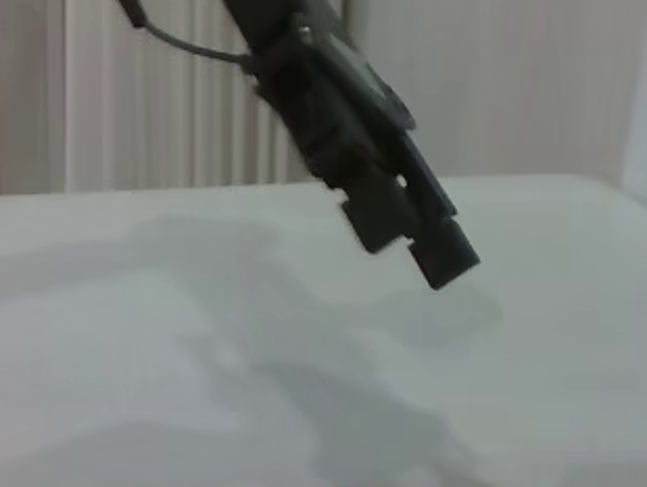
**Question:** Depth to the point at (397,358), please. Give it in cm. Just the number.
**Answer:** 62.0

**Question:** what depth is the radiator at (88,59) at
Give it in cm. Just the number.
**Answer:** 164.1

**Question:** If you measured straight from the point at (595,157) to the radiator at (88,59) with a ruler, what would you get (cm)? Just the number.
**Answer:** 83.2

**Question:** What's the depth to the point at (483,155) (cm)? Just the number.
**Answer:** 125.1

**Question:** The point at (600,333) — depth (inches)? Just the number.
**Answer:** 26.2

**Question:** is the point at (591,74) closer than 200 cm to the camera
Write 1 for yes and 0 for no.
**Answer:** 1

